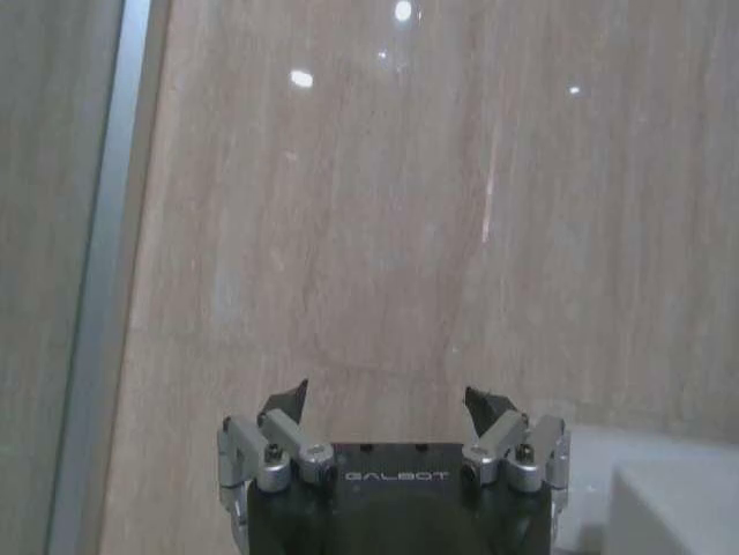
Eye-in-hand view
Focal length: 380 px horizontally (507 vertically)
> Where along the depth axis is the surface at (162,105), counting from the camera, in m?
0.483m
